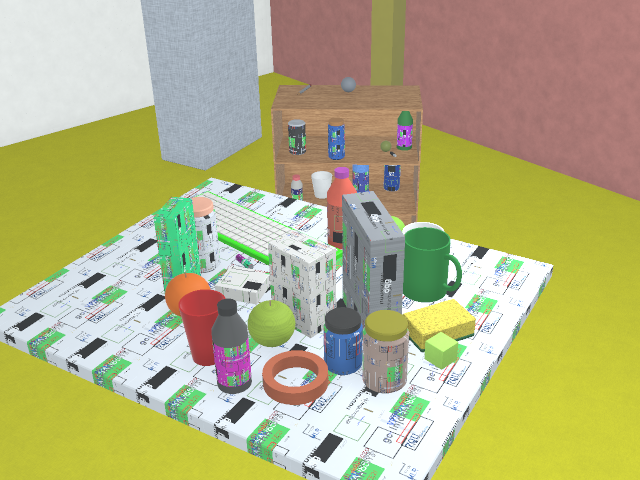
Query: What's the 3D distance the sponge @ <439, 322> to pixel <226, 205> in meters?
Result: 0.65 meters.
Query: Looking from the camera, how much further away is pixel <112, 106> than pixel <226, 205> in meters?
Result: 2.73 meters.
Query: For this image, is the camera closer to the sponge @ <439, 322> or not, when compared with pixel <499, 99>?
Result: Yes.
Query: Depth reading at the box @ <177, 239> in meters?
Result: 1.37 meters.
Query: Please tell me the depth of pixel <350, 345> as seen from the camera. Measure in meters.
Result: 1.21 meters.
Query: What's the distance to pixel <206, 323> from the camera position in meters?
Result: 1.21 meters.
